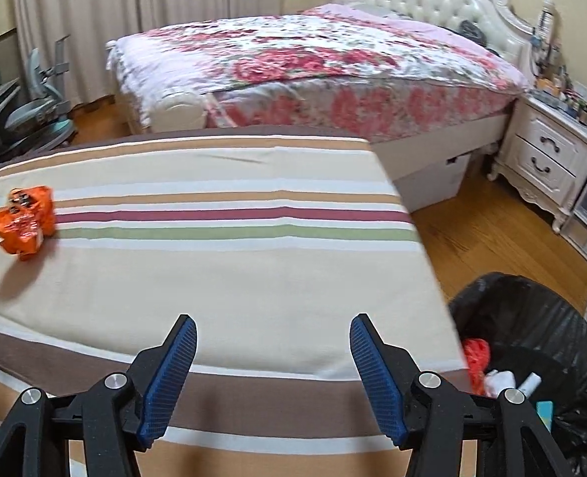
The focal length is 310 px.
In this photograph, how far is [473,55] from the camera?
104.4 centimetres

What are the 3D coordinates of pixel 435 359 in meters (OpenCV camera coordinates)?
(0.077, 0.064, 0.143)

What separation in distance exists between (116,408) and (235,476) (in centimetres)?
7.4

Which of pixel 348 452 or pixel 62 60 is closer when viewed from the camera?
pixel 348 452

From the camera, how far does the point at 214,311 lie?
0.161 m

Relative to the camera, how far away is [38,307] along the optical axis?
0.149 metres

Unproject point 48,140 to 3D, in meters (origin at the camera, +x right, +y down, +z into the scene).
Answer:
(-1.683, -0.695, 1.547)

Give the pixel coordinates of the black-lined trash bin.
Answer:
[542, 321]

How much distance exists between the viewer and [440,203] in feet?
4.237

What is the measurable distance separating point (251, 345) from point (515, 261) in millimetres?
1324

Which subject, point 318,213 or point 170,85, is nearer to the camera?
point 318,213

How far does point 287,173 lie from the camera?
0.850ft

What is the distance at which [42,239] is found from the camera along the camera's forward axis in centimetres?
19.3

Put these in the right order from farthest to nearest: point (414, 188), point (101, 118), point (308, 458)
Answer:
point (101, 118) → point (414, 188) → point (308, 458)

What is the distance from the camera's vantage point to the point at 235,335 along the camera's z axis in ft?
0.498

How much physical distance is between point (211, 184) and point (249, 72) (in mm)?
381

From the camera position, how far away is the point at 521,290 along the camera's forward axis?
277 millimetres

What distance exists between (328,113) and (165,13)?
2376 millimetres
